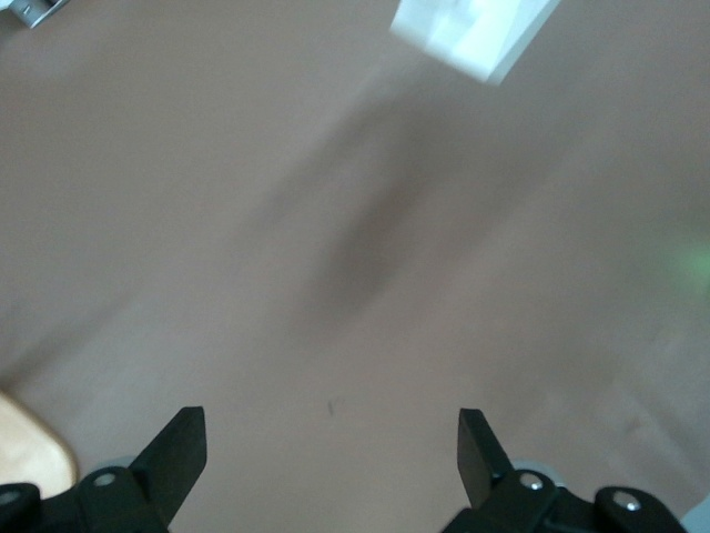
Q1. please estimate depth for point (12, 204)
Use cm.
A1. 57.0 cm

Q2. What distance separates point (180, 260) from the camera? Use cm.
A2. 59.0 cm

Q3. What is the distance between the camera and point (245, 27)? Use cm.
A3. 58.9 cm

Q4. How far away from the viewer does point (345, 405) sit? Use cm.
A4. 61.2 cm

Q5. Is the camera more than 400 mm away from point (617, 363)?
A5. yes

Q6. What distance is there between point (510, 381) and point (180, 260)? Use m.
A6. 0.502 m

